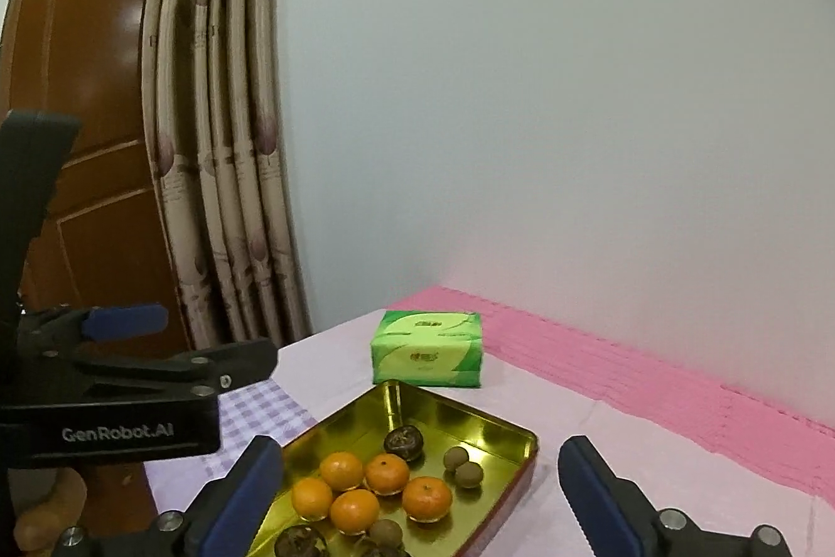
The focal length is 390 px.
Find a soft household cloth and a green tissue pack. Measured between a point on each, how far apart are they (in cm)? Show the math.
Soft household cloth: at (717, 453), depth ≈ 31.1 cm
Green tissue pack: at (420, 348), depth ≈ 45.0 cm
Difference across the image ≈ 33.6 cm
Depth difference = 45.0 - 31.1 = 13.9 cm
Straight-line distance = √(difference across the image² + depth difference²) = √(33.6² + 13.9²) = 36.4 cm
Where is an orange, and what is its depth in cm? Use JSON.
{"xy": [354, 512], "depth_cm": 27.2}
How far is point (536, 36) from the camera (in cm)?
42.5
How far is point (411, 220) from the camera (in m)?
0.779
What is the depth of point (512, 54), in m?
0.467
